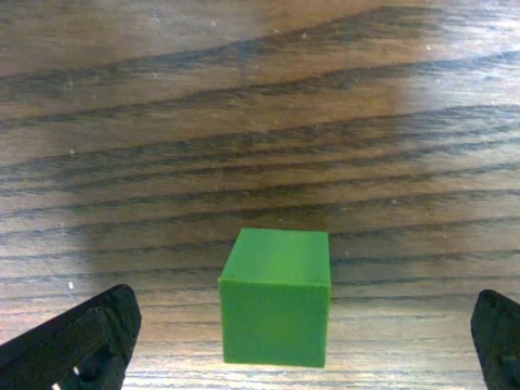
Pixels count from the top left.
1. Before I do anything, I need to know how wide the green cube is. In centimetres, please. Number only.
2.5
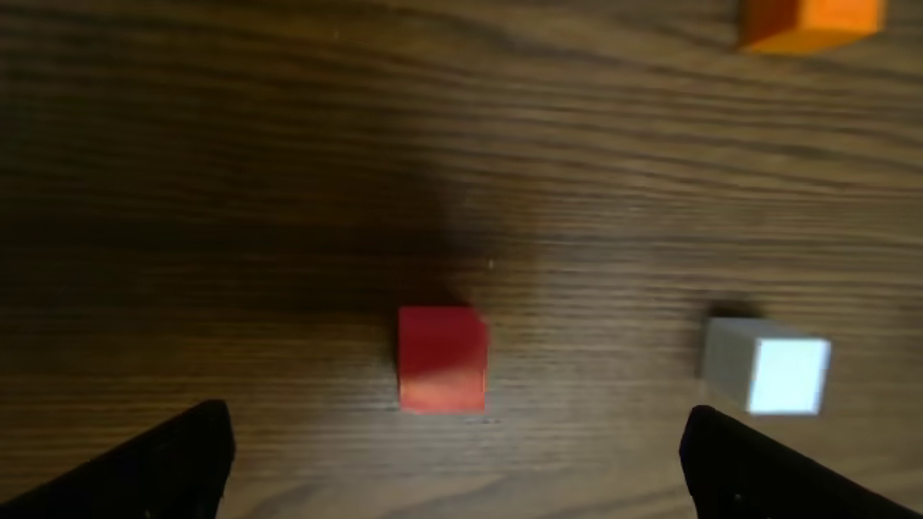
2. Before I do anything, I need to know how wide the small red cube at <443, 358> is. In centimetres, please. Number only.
2.6
